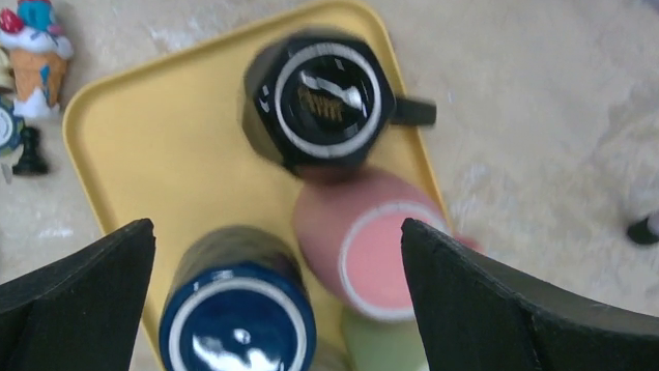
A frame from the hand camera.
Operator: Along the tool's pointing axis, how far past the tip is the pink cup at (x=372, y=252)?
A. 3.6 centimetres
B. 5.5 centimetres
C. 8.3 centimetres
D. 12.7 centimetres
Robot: A. 3.6 centimetres
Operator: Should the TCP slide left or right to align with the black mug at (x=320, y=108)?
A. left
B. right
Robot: B. right
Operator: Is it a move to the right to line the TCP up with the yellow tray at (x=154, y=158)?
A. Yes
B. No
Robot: B. No
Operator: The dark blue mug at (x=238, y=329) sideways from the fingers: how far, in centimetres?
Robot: left 1.9 centimetres
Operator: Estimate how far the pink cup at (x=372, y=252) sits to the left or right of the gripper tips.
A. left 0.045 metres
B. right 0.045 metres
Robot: B. right 0.045 metres
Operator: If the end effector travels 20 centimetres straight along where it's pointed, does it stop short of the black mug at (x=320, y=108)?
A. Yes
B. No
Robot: B. No
